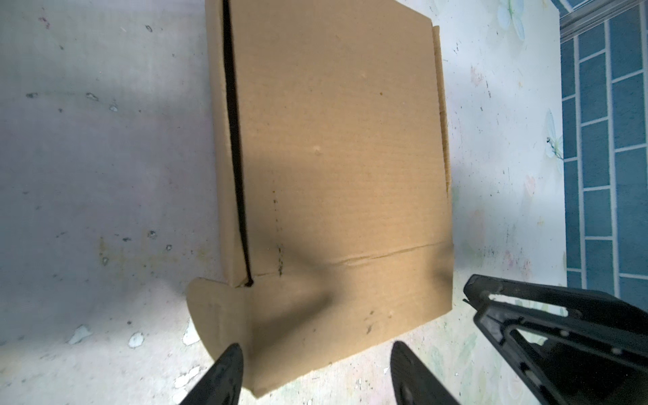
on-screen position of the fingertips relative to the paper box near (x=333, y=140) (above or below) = below
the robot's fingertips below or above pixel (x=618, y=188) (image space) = below
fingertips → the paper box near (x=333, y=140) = 9.5 cm
